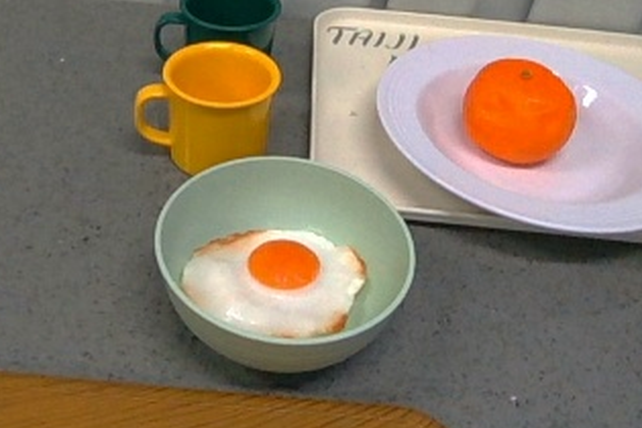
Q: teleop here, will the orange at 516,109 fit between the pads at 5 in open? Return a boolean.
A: True
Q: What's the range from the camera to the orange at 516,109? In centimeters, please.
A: 54.4 cm
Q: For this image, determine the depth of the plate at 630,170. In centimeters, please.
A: 57.5 cm
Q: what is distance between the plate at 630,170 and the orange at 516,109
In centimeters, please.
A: 10.7 cm
